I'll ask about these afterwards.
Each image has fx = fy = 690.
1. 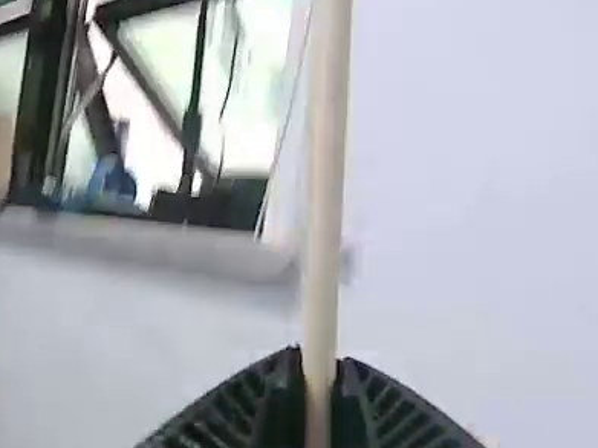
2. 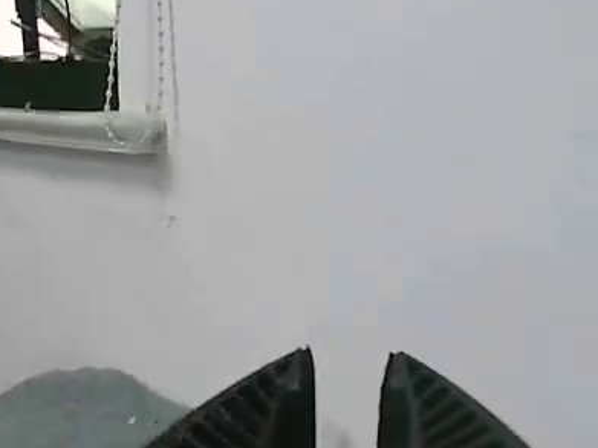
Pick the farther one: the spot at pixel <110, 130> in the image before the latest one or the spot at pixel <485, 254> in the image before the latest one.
the spot at pixel <110, 130> in the image before the latest one
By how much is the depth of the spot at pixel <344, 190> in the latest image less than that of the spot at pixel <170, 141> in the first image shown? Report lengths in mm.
612 millimetres
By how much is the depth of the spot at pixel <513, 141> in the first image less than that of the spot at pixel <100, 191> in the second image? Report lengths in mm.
134 millimetres
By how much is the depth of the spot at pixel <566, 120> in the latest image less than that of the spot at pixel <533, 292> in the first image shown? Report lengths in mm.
97 millimetres
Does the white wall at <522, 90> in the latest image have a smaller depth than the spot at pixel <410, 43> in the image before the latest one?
yes
